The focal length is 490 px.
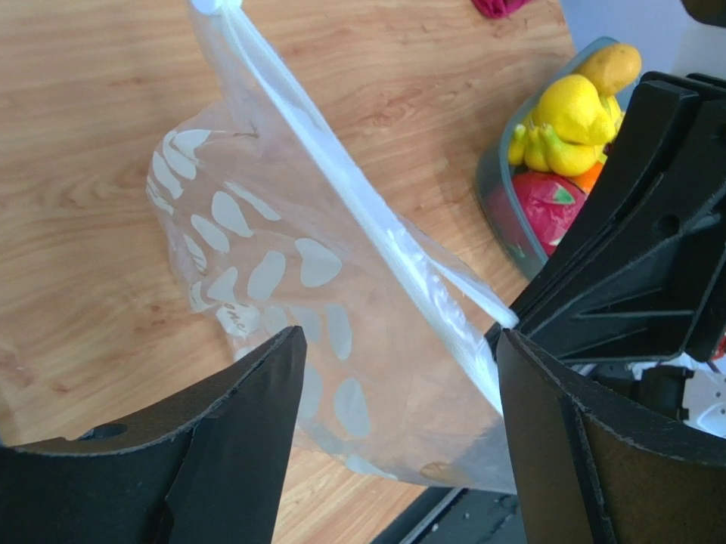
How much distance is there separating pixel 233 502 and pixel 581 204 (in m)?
0.520

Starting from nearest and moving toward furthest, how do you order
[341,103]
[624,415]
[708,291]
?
[624,415] → [708,291] → [341,103]

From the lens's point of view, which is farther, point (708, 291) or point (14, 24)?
point (14, 24)

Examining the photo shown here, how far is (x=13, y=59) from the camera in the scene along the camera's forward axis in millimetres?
350

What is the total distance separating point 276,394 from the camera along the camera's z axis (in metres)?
0.116

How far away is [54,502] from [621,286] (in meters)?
0.183

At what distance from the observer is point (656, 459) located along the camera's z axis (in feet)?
0.176

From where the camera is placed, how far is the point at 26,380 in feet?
1.100

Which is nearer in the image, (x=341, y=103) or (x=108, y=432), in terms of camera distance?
(x=108, y=432)

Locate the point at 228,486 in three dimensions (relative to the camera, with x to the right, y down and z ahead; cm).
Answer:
(-2.3, 3.7, 8.6)

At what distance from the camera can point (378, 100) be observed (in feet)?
1.684

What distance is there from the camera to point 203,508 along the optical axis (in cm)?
7.5

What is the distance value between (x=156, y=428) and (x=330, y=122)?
17.18 inches

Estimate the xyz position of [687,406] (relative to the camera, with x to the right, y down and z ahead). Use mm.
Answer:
(360, 150, 512)

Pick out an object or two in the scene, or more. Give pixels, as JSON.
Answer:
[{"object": "bag", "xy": [276, 250]}]

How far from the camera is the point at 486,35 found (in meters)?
0.616

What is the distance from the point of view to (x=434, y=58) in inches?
22.12

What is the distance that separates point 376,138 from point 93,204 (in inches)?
10.41
